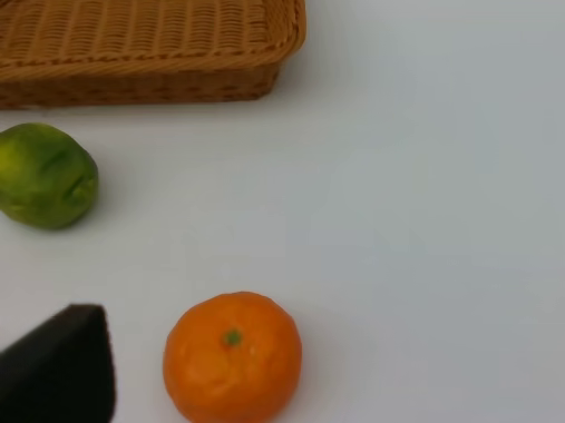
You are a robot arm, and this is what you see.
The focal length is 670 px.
axial distance tip to the green fruit at x=48, y=173 (centimetres) ... 28.0
sideways alignment to the green fruit at x=48, y=173 (centimetres; count right as positive) ... -19.0
